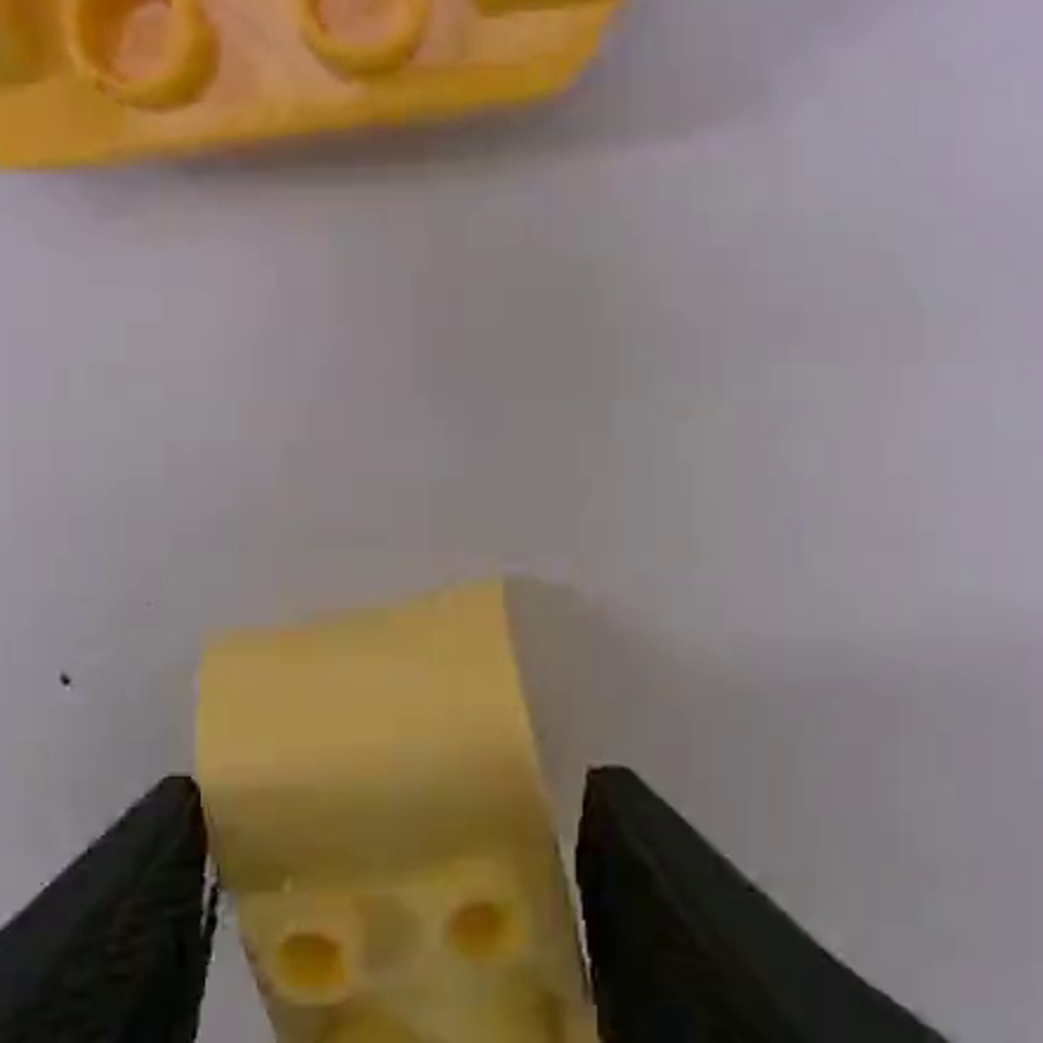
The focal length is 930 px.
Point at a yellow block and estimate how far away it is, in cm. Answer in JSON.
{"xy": [366, 749], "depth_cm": 8.1}
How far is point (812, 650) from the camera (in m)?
0.10
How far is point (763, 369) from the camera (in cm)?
9.1
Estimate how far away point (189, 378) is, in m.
0.09
